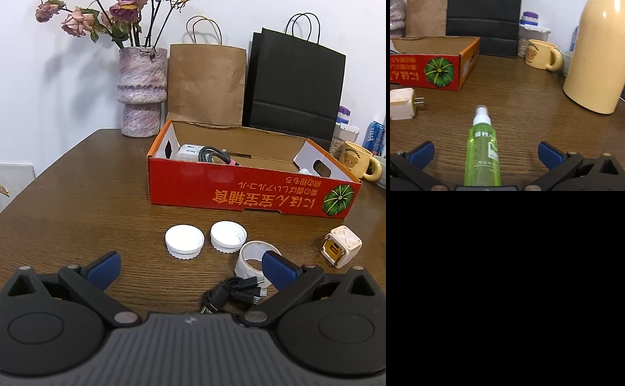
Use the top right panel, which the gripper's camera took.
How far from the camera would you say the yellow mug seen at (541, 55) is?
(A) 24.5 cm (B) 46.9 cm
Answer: B
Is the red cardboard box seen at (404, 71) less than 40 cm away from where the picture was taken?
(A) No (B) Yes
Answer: B
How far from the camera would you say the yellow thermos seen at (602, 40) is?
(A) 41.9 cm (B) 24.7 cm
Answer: B
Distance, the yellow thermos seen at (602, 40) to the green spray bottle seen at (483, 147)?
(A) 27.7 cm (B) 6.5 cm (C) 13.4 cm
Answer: A
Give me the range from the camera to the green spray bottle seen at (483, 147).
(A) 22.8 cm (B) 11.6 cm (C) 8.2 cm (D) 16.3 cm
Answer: B
